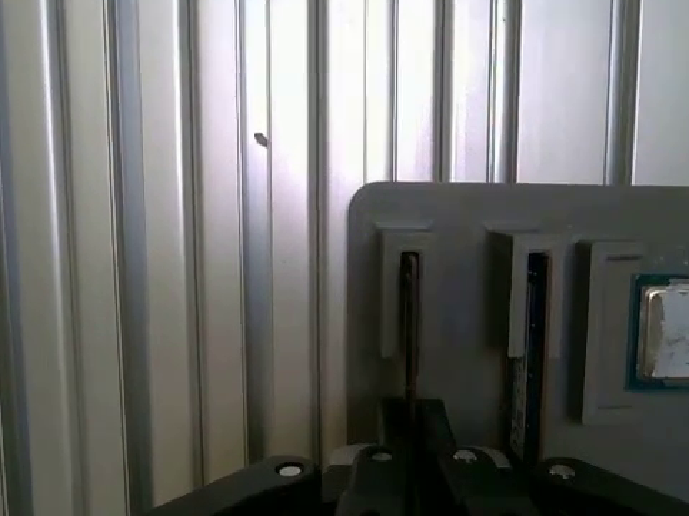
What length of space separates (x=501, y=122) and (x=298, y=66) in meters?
0.066

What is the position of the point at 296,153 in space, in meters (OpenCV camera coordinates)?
(-0.015, -0.033, 0.179)

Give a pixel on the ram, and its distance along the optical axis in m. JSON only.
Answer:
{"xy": [408, 302], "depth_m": 0.171}

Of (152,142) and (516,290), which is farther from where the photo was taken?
(152,142)

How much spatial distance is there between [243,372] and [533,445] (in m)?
0.094

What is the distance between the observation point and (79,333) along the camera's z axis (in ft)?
0.602

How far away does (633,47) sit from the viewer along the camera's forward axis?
6.98 inches

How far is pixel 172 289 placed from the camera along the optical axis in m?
0.183

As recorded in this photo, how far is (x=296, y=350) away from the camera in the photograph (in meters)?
0.185

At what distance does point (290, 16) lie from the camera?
0.175 metres

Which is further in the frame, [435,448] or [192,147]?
[192,147]

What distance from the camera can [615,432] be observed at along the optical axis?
0.181 meters

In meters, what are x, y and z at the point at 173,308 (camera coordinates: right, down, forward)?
(-0.055, 0.016, 0.183)

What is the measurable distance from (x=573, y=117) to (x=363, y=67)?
0.070m

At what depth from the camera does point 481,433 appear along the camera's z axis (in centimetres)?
18.0

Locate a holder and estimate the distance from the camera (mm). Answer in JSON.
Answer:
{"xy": [483, 220], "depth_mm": 173}

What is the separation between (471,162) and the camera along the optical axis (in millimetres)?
180

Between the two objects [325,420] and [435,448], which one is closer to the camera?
[435,448]

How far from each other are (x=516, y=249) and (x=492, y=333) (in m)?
0.034
